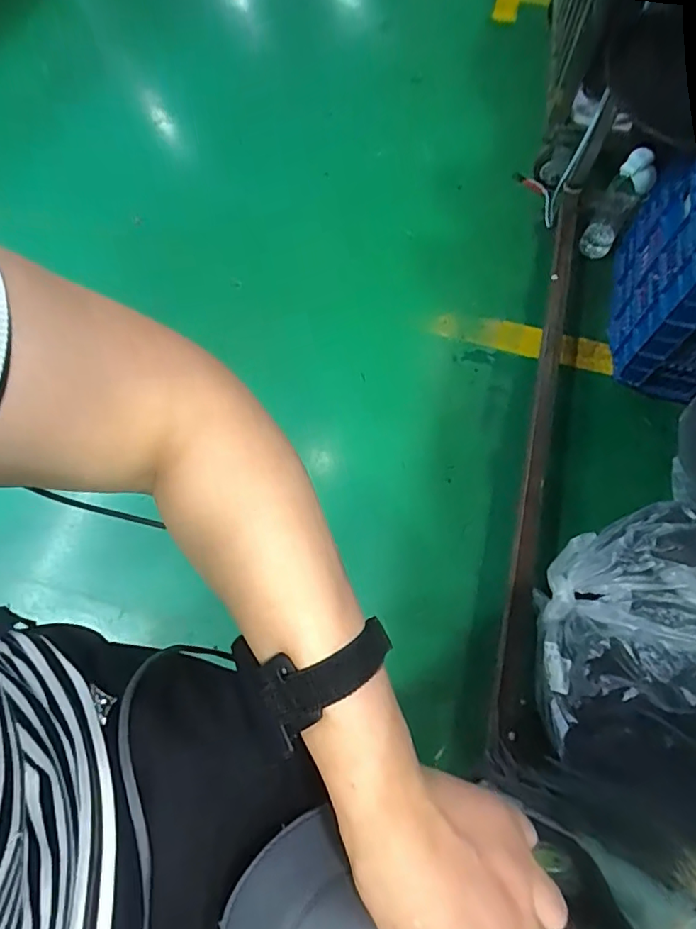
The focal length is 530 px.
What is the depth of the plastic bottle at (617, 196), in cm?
107.7
